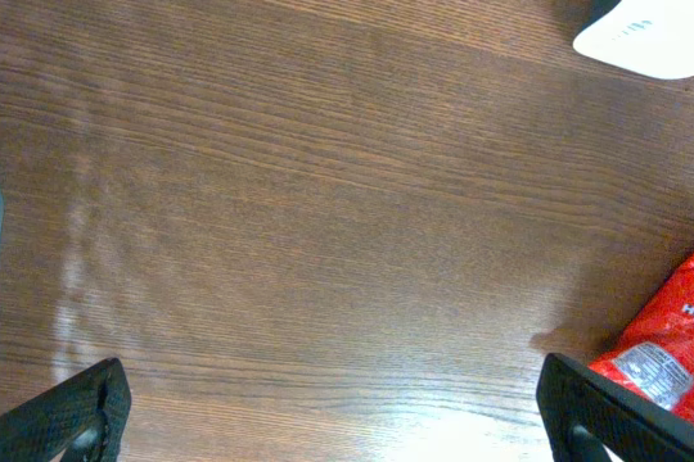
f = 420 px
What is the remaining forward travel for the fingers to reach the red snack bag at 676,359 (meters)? 0.16
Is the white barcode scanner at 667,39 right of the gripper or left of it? right
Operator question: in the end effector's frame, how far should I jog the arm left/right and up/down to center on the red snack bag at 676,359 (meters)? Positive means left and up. (-0.25, -0.14)
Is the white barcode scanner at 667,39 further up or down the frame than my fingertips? up
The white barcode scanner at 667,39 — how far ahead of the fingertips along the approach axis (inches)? 8
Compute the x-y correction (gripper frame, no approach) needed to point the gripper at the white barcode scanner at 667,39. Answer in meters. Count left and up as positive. (-0.20, 0.07)
